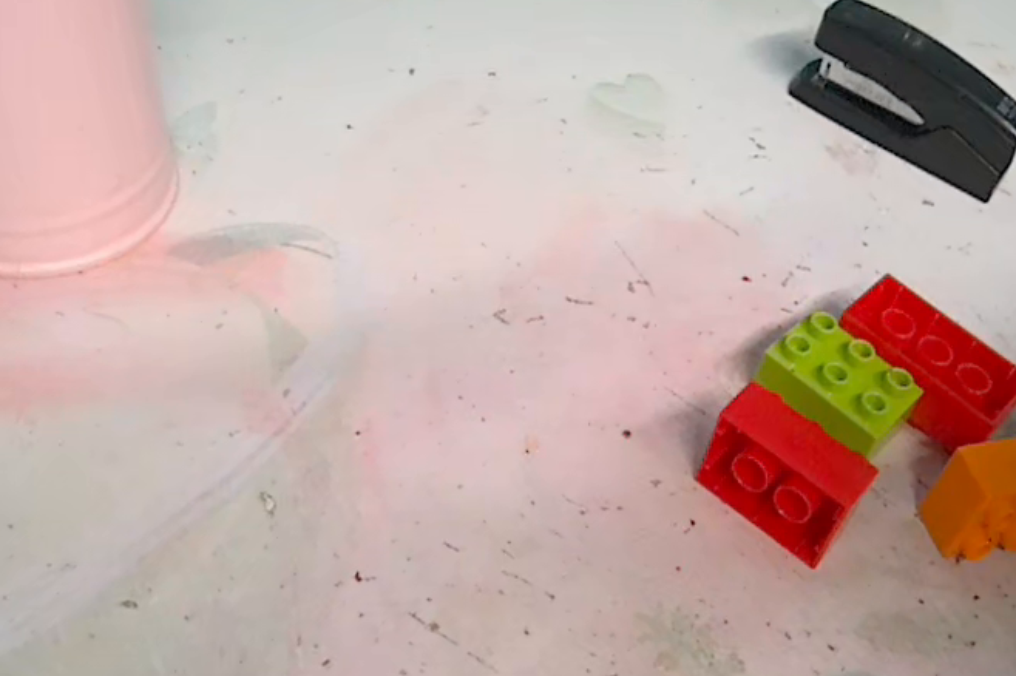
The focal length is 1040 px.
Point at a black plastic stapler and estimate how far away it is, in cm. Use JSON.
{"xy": [885, 76], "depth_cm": 45.1}
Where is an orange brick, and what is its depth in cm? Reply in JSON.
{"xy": [1009, 494], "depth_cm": 32.1}
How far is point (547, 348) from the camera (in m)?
0.365
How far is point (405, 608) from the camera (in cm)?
29.9
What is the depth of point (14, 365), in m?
0.322
